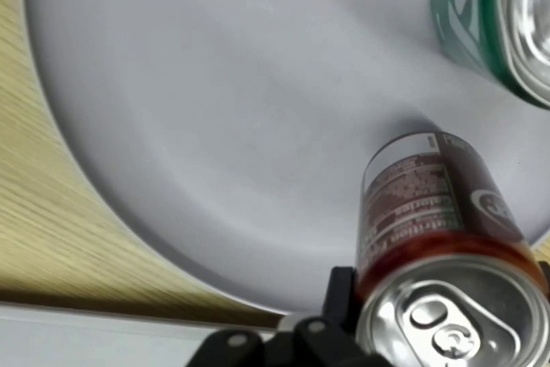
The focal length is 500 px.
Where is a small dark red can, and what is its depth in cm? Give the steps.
Position in the image: (448, 263)
Edge pixels: (356, 266), (539, 266)
Span in the image = 539 - 356 = 183 px
Actual span ≈ 5.1 cm
Distance from the camera = focal length · actual span / span in the image = 500 · 5.1 / 183 = 13.9 cm
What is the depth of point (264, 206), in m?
0.259
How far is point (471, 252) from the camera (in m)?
0.130
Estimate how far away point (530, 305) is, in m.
0.133
